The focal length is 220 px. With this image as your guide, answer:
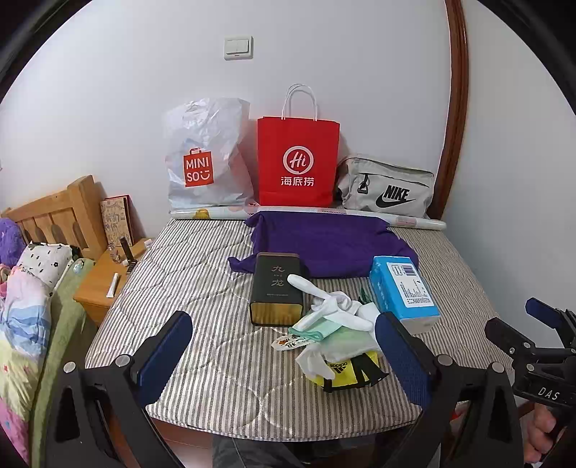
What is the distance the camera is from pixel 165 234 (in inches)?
21.61

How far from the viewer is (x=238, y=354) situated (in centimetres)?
30.6

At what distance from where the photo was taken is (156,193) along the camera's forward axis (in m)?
0.734

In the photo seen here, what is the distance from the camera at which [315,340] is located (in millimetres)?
279

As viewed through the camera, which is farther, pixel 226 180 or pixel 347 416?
pixel 226 180

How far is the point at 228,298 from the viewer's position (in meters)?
0.395

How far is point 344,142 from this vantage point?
666mm

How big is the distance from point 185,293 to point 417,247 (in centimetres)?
60.9

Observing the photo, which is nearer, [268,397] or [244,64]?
[268,397]

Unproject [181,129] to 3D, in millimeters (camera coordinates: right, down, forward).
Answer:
(-278, -329, 490)

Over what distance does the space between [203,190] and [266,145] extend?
21.5 cm

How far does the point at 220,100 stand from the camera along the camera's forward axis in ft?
1.555

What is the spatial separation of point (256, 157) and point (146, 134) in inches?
16.77

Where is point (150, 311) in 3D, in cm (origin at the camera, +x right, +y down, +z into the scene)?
(-25.0, 11.5, 34.8)

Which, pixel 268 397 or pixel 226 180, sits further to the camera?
pixel 226 180

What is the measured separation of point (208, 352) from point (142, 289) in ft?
0.709

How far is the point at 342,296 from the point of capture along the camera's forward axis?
12.73 inches
